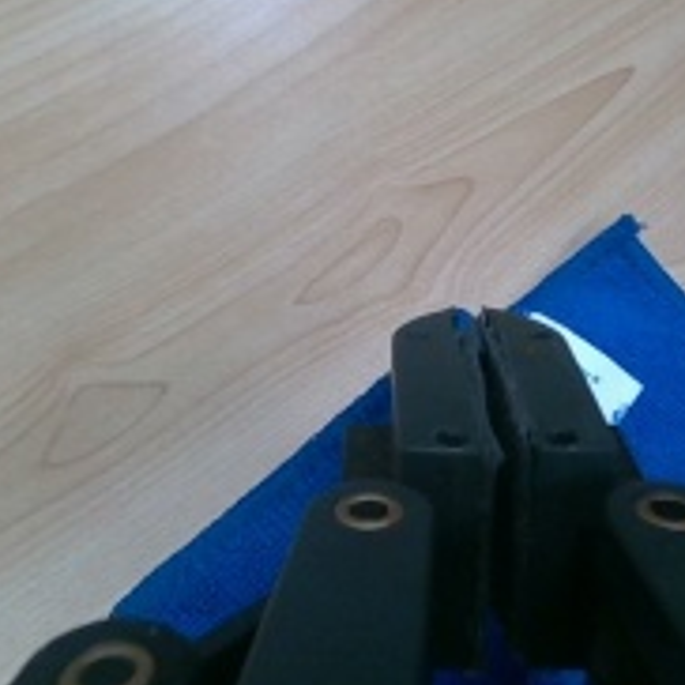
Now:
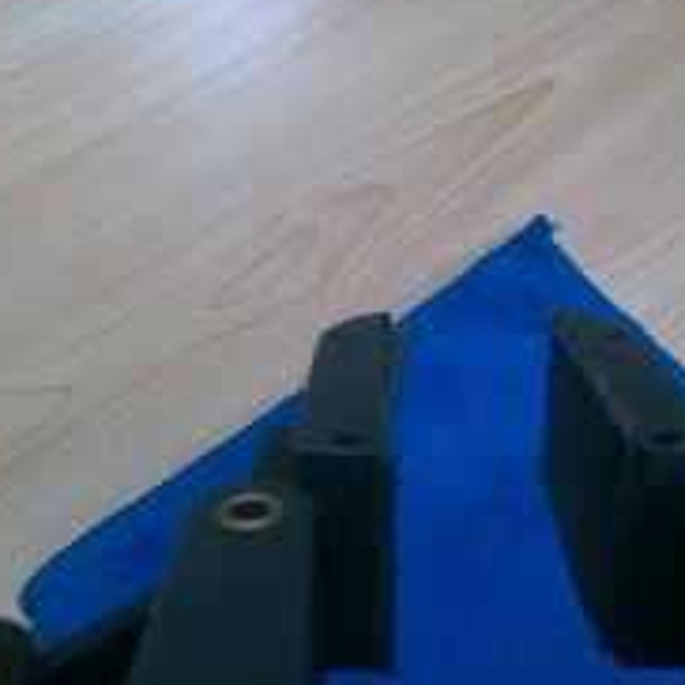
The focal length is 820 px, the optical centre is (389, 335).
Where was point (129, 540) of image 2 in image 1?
[234, 537]
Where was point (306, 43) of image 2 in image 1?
[383, 26]
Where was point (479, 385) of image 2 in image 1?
hidden
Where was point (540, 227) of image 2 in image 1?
[625, 227]
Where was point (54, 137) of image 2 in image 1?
[136, 123]
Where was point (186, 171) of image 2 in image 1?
[269, 160]
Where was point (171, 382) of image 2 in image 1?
[264, 378]
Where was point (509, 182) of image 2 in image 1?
[591, 175]
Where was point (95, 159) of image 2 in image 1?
[179, 147]
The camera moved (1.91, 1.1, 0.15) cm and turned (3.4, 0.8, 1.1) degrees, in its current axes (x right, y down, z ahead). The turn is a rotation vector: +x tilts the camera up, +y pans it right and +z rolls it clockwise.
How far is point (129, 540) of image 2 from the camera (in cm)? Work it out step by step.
In image 1: (234, 537)
Lens distortion: small
Without the rotation = (234, 537) rotated by (-3.4, -0.8, -1.1) degrees = (224, 593)
Parallax in x = 224 - 129 = 95 px
Pixels from centre = 224 - 389 = -165 px
Depth = (focal length * move right - pixels from centre * move ahead) / parallax = (820 * 1.91 - (-165) * 0.15) / 95 = (1566.2 - (-24.75)) / 95 = 1590.95 / 95 = 16.7 cm
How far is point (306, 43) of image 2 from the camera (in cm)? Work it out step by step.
In image 1: (383, 26)
Lens distortion: small
Without the rotation = (383, 26) rotated by (-3.4, -0.8, -1.1) degrees = (366, 81)
Parallax in x = 366 - 306 = 60 px
Pixels from centre = 366 - 389 = -23 px
Depth = (focal length * move right - pixels from centre * move ahead) / parallax = (820 * 1.91 - (-23) * 0.15) / 60 = (1566.2 - (-3.45)) / 60 = 1569.65 / 60 = 26.2 cm
